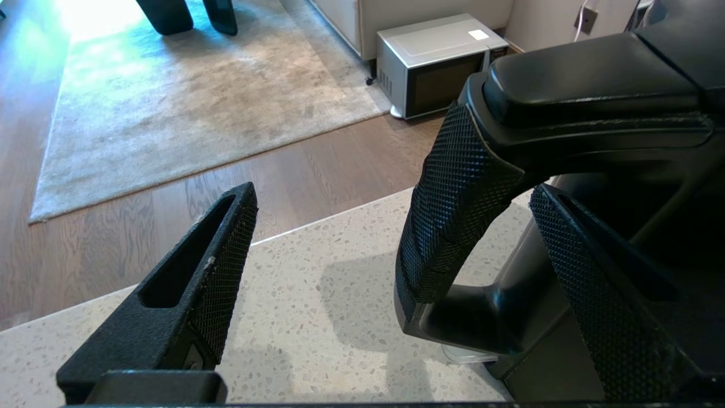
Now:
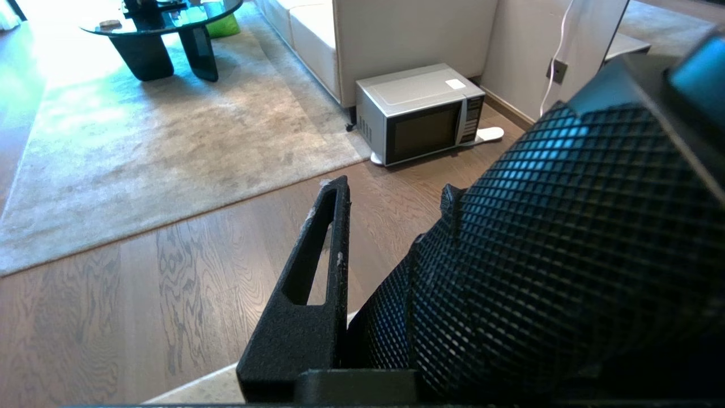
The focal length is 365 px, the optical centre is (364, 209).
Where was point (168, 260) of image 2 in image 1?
[197, 206]
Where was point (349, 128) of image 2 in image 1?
[369, 82]
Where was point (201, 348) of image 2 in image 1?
hidden
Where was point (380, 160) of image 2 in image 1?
[400, 113]
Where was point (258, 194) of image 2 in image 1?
[280, 145]
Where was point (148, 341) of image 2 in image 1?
hidden
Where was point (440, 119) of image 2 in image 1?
[461, 72]
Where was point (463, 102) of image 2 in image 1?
[486, 53]
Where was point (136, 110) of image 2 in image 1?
[158, 64]
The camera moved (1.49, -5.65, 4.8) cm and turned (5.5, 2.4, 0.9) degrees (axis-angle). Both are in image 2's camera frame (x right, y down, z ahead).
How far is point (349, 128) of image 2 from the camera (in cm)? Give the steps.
In image 1: (369, 82)
Lens distortion: small
With the camera's turn undone = (369, 82) rotated by (-5.5, -2.4, -0.9) degrees = (352, 120)
Shift in y = 120 − 128 = -8 px, too small to triangulate
Depth by eye ≈ 187.2 cm
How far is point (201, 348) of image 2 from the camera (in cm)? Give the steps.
In image 1: hidden, so can't triangulate
Depth by eye ≈ 111.8 cm
